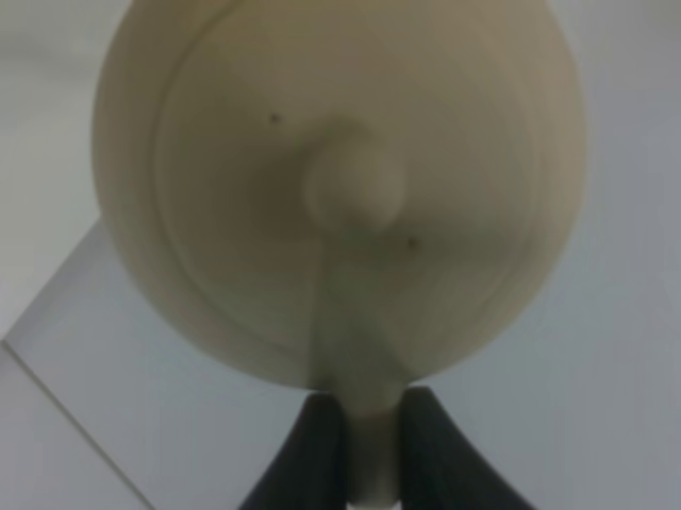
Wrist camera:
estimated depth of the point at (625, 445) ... 312 millimeters
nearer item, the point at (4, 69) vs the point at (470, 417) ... the point at (4, 69)
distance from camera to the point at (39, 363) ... 401 millimeters
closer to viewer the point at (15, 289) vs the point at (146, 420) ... the point at (15, 289)
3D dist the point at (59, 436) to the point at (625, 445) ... 315 millimeters
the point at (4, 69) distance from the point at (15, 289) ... 152 millimeters
